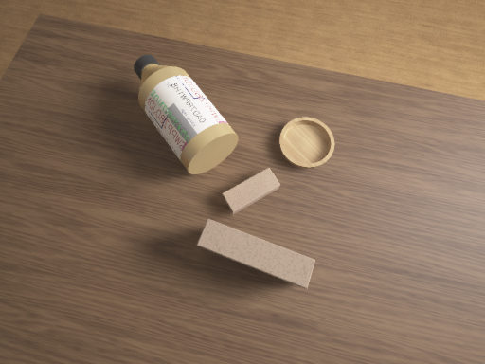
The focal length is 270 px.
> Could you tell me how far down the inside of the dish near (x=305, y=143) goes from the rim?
0.8 cm
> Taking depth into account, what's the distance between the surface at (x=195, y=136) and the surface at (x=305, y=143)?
14.3 cm
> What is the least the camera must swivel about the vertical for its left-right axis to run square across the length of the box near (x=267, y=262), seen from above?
70°
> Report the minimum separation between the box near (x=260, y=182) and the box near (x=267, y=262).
2.0 cm
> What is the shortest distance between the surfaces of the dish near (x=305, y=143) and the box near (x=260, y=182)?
2.6 cm
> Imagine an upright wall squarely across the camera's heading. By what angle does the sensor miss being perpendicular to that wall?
17°
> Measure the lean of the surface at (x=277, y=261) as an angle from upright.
90°
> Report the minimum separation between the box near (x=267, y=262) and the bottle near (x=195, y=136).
5.9 cm
